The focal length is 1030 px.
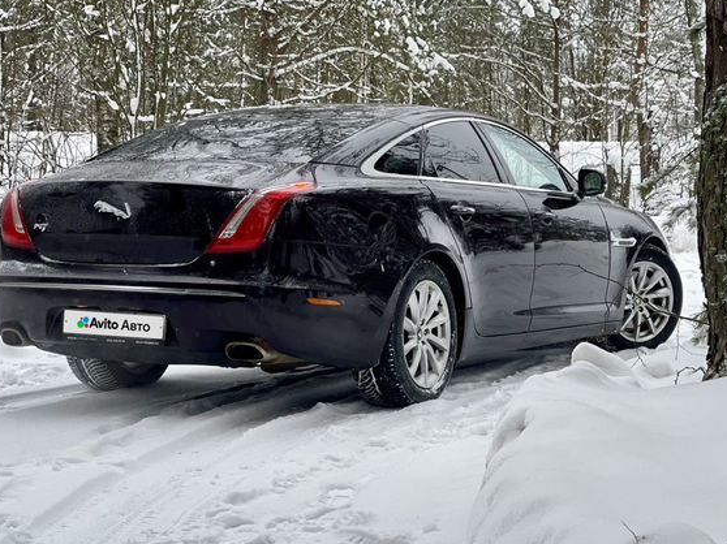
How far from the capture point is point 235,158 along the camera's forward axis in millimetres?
4772

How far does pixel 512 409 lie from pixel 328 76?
1439 centimetres

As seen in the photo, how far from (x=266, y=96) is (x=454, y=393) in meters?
8.55

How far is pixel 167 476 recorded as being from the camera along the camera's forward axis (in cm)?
376

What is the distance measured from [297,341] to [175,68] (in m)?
7.37

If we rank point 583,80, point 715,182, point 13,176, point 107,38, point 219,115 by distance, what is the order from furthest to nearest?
point 583,80 → point 13,176 → point 107,38 → point 219,115 → point 715,182

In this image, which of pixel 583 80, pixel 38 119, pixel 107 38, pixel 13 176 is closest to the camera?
pixel 107 38

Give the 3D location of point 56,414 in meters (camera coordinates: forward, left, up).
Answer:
(4.84, 1.42, -0.66)

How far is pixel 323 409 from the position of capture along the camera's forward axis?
496 centimetres

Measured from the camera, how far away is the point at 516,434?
10.8 feet

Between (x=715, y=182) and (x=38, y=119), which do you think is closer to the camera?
(x=715, y=182)

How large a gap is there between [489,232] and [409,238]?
2.55 feet

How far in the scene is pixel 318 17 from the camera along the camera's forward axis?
46.1ft

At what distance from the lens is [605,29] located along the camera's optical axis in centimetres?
1856

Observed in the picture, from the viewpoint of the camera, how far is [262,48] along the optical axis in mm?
13481

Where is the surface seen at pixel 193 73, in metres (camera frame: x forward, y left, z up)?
(13.85, 2.28, 2.66)

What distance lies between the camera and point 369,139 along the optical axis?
5.05 m

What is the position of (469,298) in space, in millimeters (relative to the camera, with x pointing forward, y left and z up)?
(5386, -555, -139)

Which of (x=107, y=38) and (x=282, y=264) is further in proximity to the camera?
(x=107, y=38)

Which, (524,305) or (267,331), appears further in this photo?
(524,305)

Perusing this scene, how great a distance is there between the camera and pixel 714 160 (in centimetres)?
414

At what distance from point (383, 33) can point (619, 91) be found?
14085mm

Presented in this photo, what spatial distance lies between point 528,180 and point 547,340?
3.17ft
